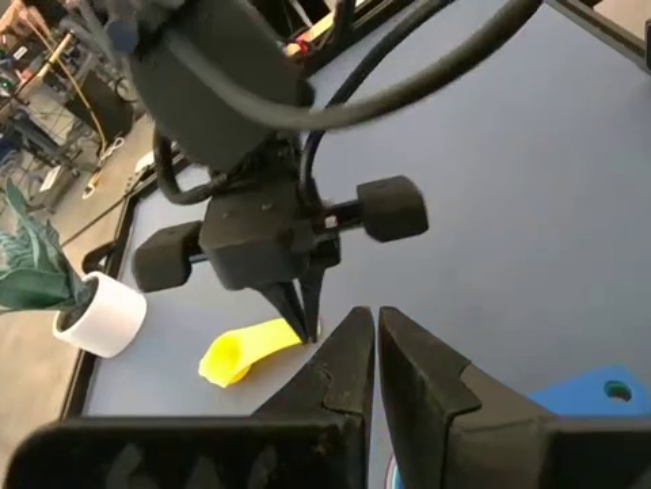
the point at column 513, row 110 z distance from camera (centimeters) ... 43
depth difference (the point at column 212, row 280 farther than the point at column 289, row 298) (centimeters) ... 28
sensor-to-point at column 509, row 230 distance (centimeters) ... 36
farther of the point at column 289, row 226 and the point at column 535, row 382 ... point at column 535, row 382
